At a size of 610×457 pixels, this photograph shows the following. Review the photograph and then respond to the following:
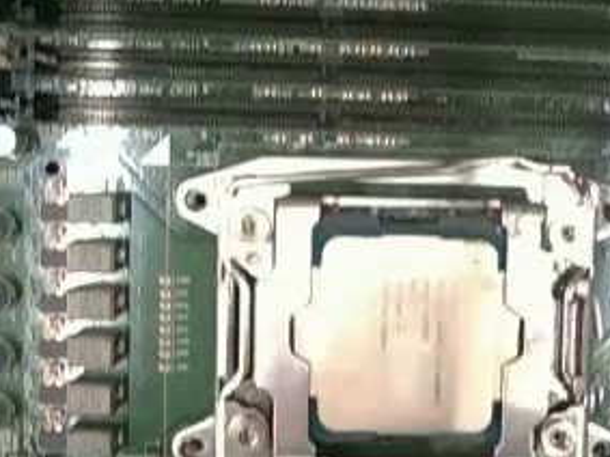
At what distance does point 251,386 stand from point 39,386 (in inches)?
1.87

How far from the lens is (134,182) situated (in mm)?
194

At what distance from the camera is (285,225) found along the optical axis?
187 millimetres

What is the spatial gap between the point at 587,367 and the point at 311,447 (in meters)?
0.07

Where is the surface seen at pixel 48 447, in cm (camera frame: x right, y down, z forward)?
(-5.8, 4.9, 19.8)

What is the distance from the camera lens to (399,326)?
187 millimetres

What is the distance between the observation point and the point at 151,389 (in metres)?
0.20

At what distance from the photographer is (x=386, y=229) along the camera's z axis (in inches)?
7.34

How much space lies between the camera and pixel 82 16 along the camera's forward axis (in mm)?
189

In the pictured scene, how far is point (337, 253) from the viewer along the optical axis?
18.6cm

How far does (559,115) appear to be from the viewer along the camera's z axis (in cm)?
18.9

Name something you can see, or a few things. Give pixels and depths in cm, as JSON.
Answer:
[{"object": "cpu", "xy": [404, 333], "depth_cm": 18.7}]

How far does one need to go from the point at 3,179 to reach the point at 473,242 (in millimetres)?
105

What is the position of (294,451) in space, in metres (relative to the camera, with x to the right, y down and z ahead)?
(-0.002, 0.049, 0.190)

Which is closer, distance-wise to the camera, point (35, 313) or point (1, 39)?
point (1, 39)

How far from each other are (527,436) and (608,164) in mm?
65
